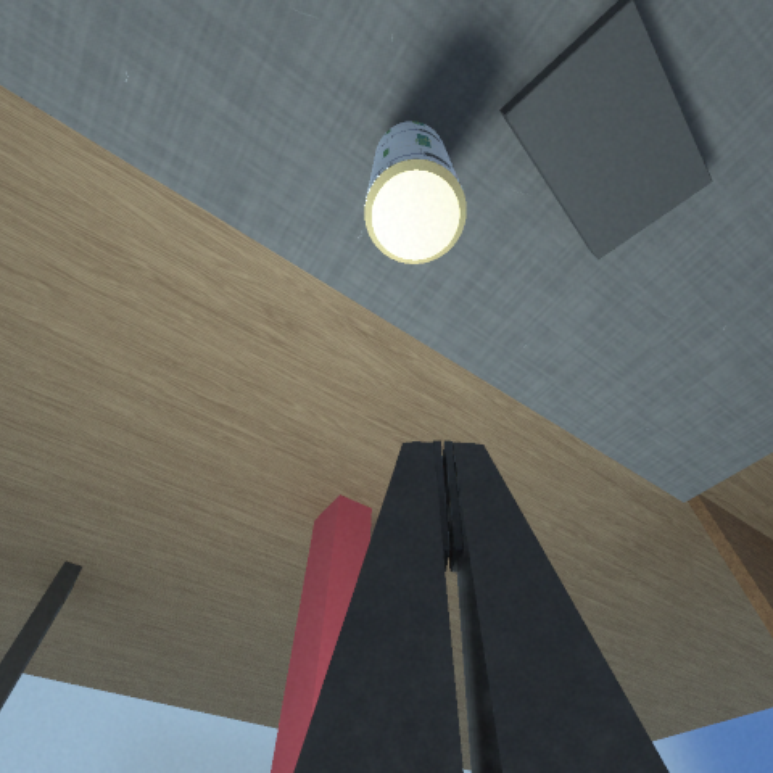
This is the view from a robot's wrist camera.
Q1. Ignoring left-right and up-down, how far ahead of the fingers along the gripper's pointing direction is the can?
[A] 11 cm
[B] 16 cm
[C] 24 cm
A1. B

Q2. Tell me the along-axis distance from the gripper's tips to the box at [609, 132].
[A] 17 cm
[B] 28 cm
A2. B

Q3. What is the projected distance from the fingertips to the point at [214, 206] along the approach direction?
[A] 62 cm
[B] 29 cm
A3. B

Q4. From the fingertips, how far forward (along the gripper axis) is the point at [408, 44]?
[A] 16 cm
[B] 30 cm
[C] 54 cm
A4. B

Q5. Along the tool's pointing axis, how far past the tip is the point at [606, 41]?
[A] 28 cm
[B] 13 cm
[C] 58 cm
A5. A

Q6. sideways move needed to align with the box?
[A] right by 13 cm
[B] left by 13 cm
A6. A

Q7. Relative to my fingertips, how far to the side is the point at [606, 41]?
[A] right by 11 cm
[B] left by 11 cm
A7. A

